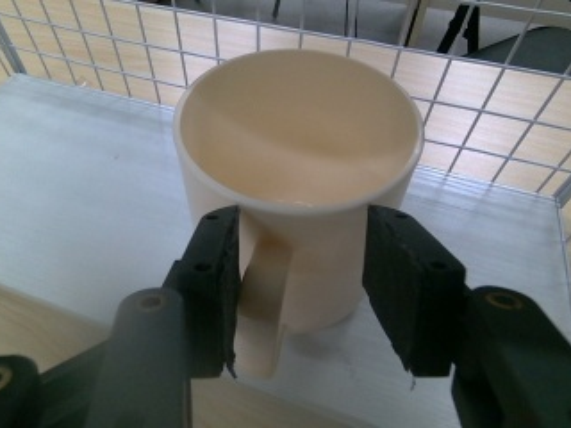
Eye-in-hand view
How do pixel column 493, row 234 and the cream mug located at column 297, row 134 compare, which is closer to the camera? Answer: That would be the cream mug located at column 297, row 134.
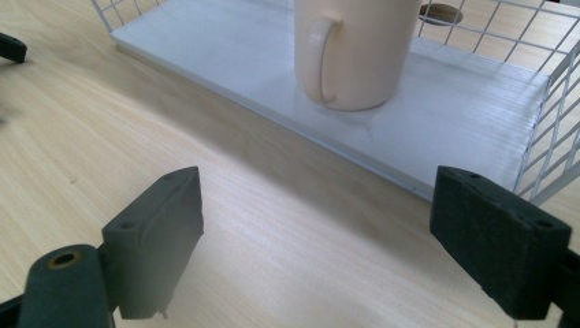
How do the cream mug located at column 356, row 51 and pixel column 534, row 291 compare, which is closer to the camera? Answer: That would be pixel column 534, row 291.
